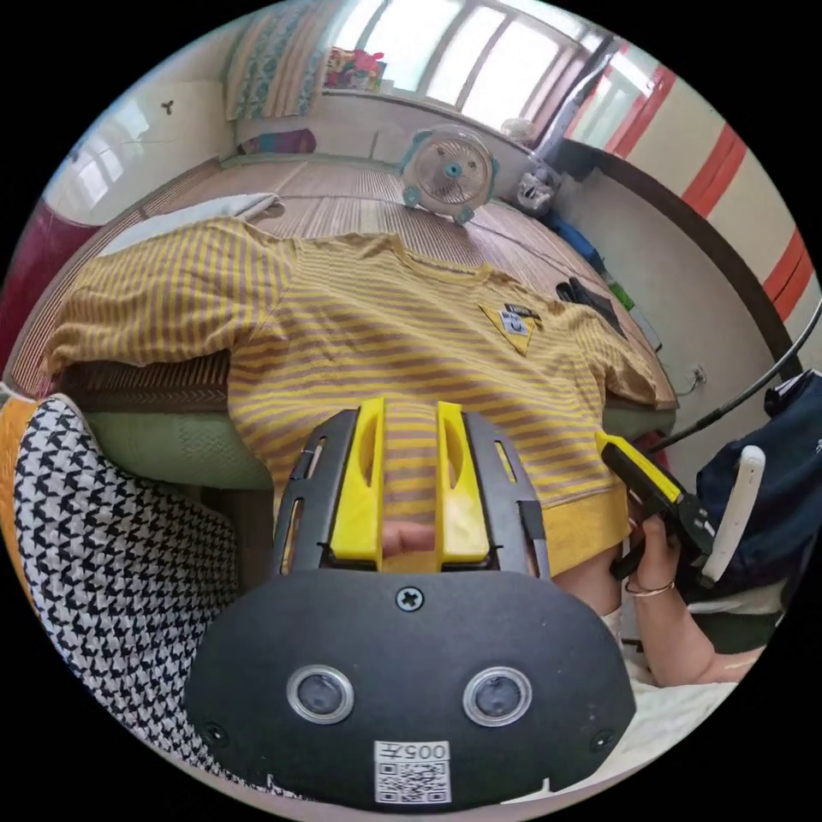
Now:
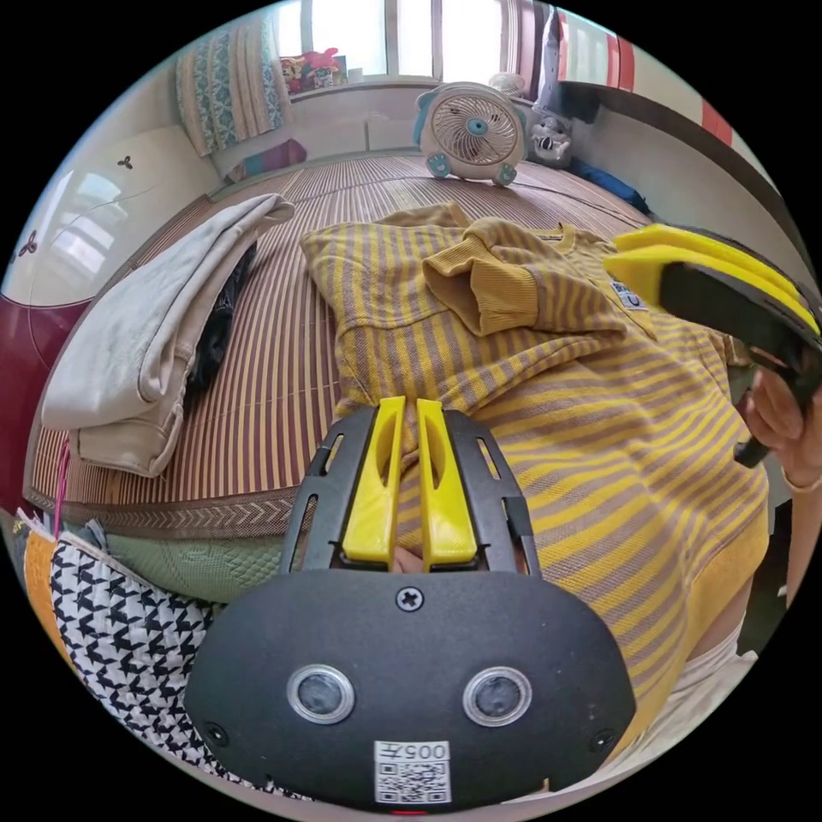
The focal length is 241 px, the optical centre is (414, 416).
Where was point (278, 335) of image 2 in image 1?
hidden
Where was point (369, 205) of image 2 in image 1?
[341, 219]
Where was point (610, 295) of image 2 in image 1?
[494, 320]
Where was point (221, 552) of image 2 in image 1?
[178, 425]
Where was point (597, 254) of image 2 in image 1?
[504, 291]
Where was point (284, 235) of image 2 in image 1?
[269, 228]
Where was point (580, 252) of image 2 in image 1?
[488, 286]
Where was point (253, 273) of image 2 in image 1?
hidden
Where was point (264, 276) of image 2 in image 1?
hidden
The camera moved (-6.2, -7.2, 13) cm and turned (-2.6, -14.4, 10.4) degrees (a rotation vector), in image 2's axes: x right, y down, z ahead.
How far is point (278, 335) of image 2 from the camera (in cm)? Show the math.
In image 1: hidden, so can't triangulate
Estimated depth ≈ 22.1 cm
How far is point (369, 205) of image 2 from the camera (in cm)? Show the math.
In image 1: (341, 219)
Lens distortion: too large to triangulate
Estimated depth ≈ 35.1 cm
